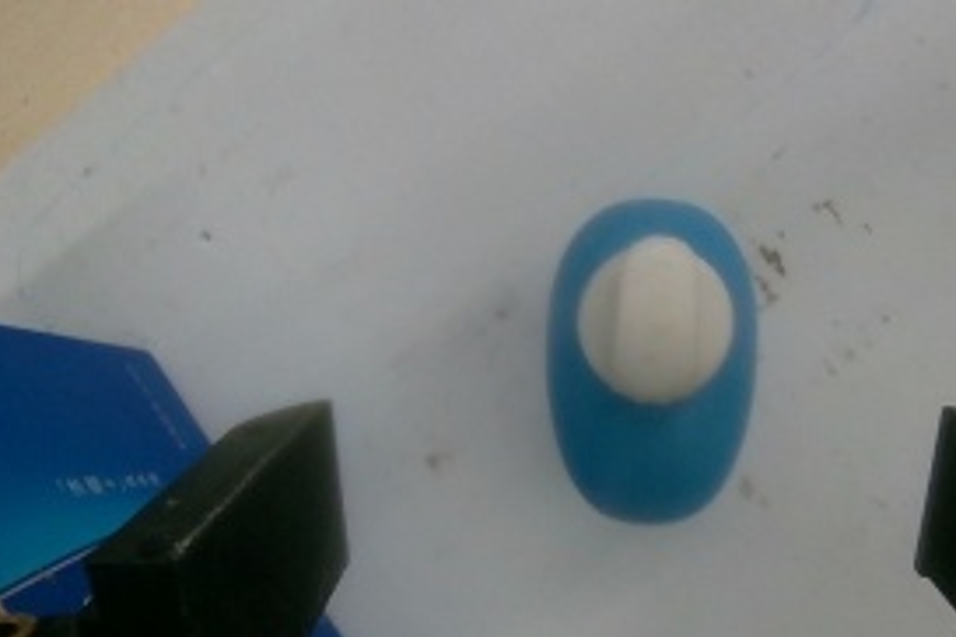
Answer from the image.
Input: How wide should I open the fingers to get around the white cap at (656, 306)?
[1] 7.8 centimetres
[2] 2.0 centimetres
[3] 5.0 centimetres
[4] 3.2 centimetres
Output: [4] 3.2 centimetres
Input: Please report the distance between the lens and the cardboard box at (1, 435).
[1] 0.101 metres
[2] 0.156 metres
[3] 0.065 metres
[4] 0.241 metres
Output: [4] 0.241 metres
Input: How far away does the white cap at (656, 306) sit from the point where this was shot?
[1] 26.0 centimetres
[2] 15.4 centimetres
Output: [2] 15.4 centimetres
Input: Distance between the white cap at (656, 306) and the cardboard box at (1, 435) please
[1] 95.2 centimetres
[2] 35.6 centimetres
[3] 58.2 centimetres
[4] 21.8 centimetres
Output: [4] 21.8 centimetres
